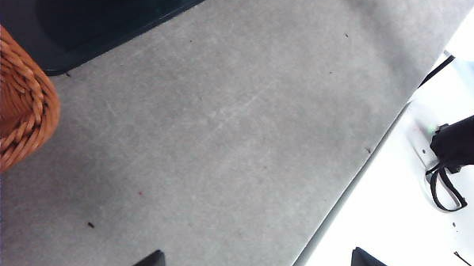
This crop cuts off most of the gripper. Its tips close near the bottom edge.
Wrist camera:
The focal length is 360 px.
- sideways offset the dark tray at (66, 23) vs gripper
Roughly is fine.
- 16 centimeters left
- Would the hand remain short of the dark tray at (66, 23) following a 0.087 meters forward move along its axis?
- yes
